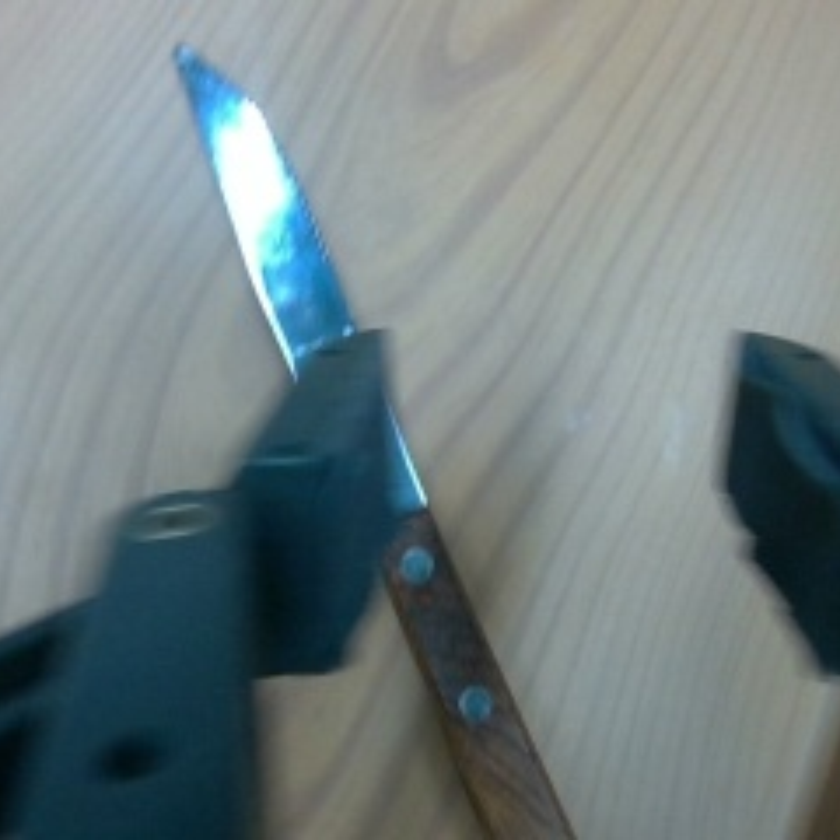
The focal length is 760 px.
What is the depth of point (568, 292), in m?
0.17
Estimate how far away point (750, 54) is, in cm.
19.0
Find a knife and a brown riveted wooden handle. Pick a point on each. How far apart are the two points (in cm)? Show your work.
Knife: at (288, 267), depth: about 15.6 cm
Brown riveted wooden handle: at (505, 778), depth: about 14.4 cm
Gap in the image plane: about 10.9 cm
Depth gap = 15.6 - 14.4 = 1.2 cm
Distance = sqrt(gap in the image plane^2 + depth gap^2) = sqrt(10.9^2 + 1.2^2) = 11.0 cm
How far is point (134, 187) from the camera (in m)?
0.15
